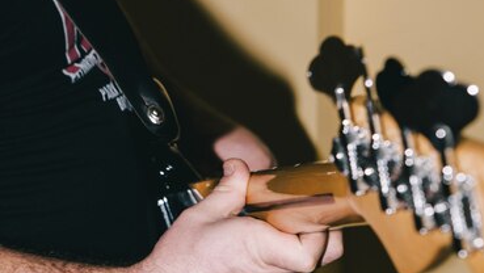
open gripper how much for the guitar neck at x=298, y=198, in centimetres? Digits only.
5.0
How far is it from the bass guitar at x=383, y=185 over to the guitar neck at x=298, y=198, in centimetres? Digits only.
11.2
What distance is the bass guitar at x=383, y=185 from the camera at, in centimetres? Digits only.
96.9
